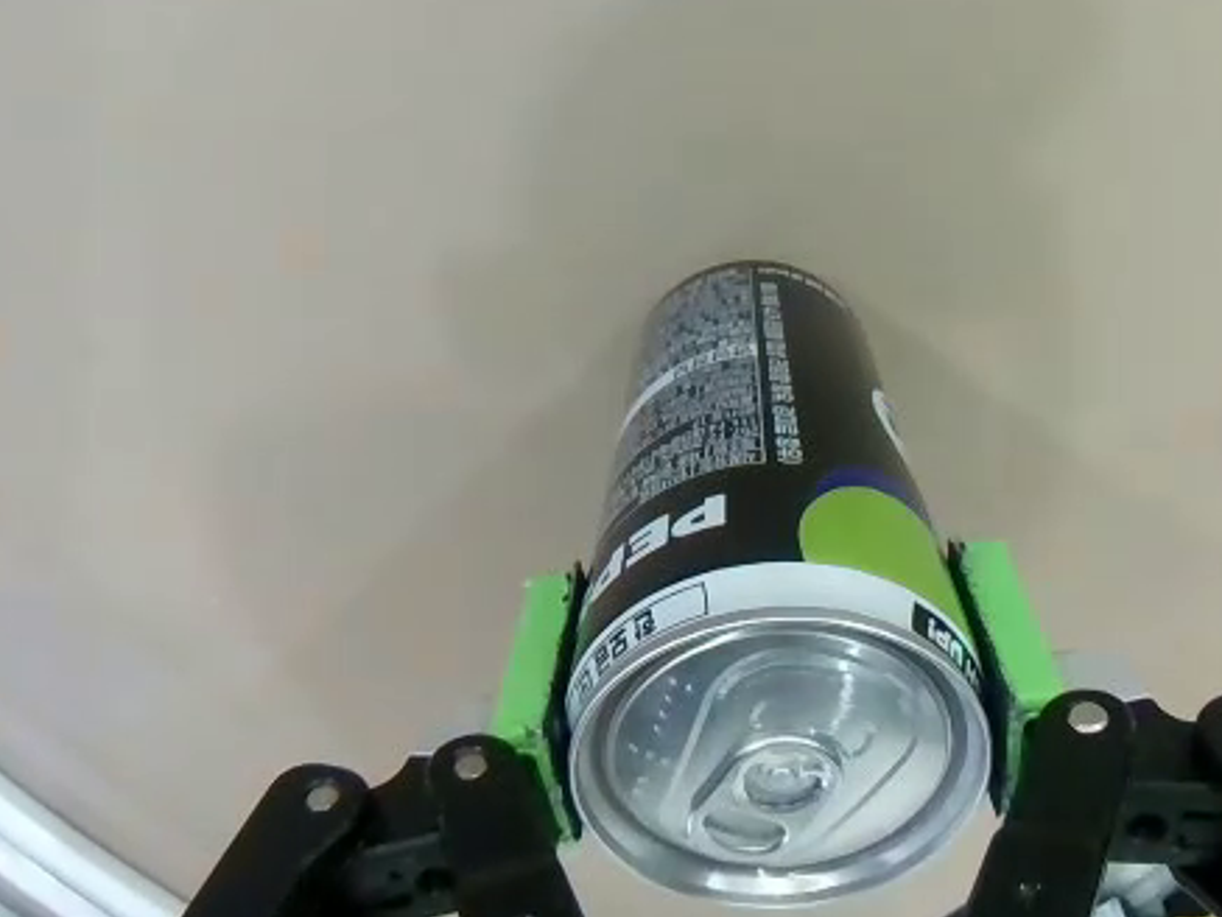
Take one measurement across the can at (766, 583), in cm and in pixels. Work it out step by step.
Real span ~ 4.8 cm
Edge pixels: (586, 596), (946, 571)
Span in the image = sqrt((946 - 586)**2 + (596 - 571)**2) = 361 px
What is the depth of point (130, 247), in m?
0.229
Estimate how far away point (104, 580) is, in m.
0.264
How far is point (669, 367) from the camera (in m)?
0.191
